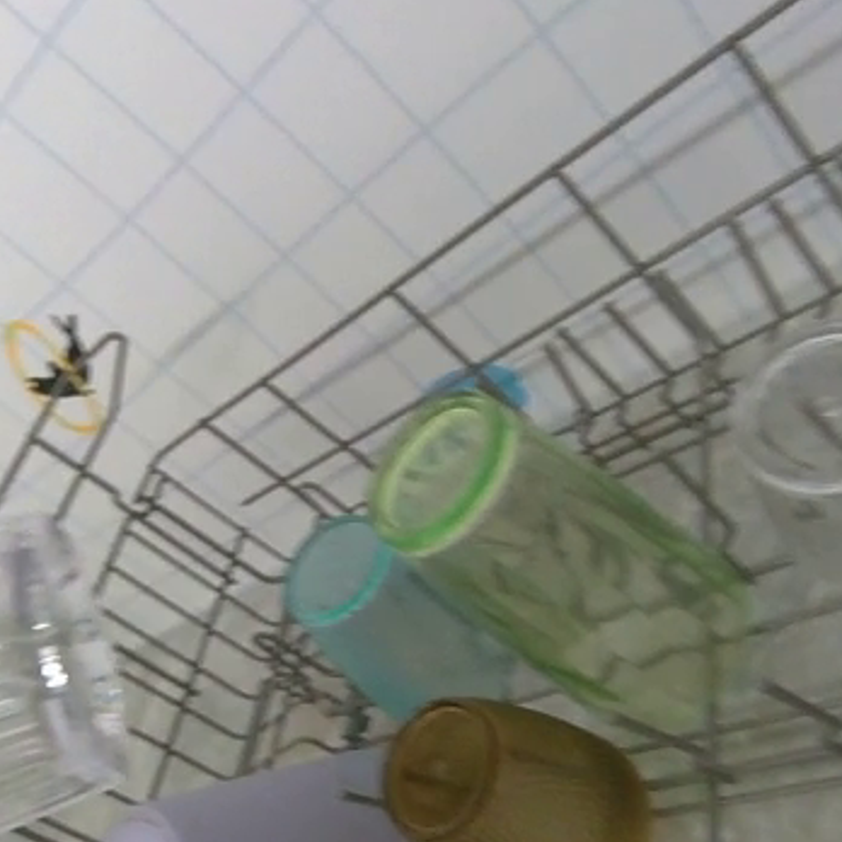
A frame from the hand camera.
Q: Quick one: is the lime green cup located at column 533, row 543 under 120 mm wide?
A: Yes.
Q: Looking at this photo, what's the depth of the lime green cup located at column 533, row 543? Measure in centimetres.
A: 30.8 cm.
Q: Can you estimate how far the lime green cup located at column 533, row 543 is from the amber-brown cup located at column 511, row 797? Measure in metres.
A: 0.081 m.
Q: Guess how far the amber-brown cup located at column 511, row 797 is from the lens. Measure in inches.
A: 11.8 in.
